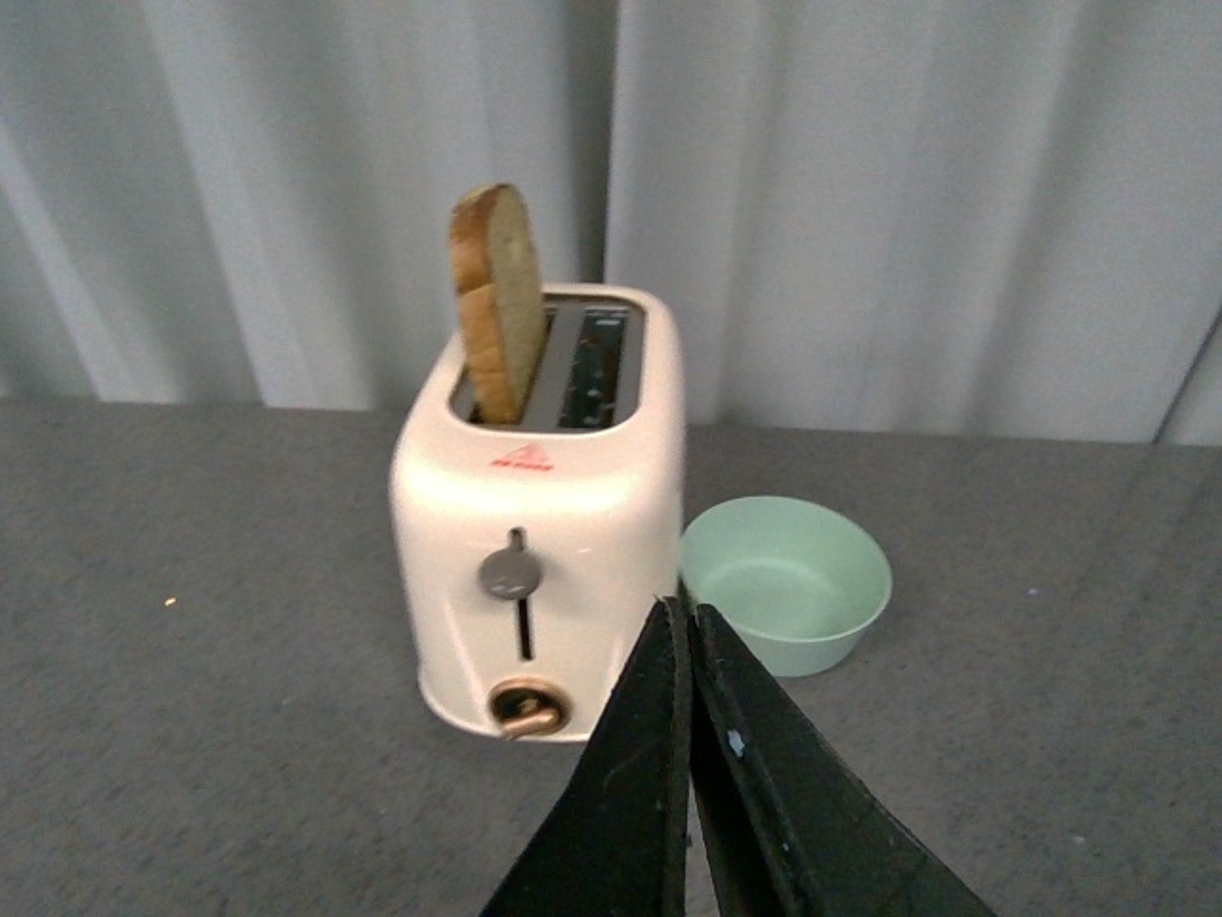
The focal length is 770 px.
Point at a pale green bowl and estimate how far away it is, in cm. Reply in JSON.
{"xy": [795, 574], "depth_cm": 49.3}
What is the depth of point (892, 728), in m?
0.398
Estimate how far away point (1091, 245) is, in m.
0.539
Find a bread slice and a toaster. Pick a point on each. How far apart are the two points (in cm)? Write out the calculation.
Bread slice: at (499, 285), depth ~ 34.5 cm
Toaster: at (541, 524), depth ~ 29.5 cm
Gap in the image plane ~ 10.7 cm
Depth gap = 34.5 - 29.5 = 5.0 cm
Distance = sqrt(gap in the image plane**2 + depth gap**2) = sqrt(10.7**2 + 5.0**2) = 11.8 cm
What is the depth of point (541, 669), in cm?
33.6
